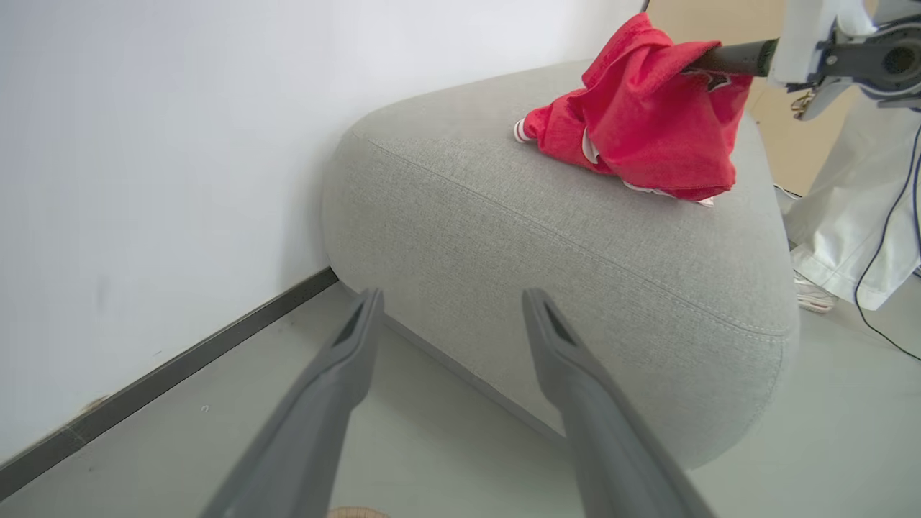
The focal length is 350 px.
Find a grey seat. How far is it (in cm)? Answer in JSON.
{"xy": [465, 220], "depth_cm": 34.5}
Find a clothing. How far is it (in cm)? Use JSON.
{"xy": [644, 126], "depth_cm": 29.1}
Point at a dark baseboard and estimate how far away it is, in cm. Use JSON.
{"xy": [116, 407], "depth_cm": 40.1}
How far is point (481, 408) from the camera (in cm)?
52.2
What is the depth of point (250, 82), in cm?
35.8
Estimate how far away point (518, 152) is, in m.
0.365
